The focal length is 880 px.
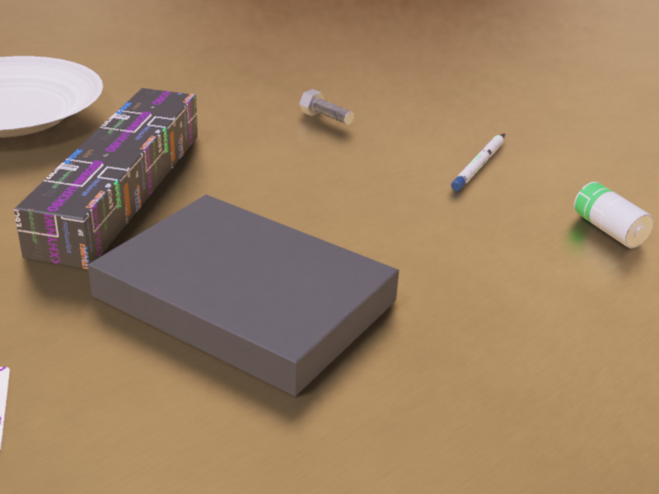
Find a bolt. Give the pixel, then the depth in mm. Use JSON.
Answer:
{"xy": [318, 105], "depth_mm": 748}

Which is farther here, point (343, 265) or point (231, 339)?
point (343, 265)

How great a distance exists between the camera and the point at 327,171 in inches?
26.47

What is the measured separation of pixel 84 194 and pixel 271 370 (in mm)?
182

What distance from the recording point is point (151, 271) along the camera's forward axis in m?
0.509

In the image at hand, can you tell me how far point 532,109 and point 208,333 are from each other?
433 mm

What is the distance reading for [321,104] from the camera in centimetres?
74.5

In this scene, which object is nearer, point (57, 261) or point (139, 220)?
point (57, 261)

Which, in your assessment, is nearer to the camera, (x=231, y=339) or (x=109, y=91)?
(x=231, y=339)

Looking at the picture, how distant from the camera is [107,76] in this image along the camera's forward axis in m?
0.813

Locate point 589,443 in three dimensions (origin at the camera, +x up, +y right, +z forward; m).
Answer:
(-0.098, 0.130, 0.440)

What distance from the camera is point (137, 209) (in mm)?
609

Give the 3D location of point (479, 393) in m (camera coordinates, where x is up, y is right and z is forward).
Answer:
(-0.078, 0.080, 0.468)

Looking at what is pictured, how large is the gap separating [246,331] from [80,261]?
0.465ft

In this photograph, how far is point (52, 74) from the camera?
777mm

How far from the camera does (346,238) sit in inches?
23.34

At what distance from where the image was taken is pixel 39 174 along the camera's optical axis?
0.649 metres

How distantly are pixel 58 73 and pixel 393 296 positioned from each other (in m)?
0.414

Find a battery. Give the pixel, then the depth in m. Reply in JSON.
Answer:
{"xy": [614, 214], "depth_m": 0.593}

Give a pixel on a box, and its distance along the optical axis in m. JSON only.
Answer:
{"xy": [246, 290], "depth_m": 0.497}
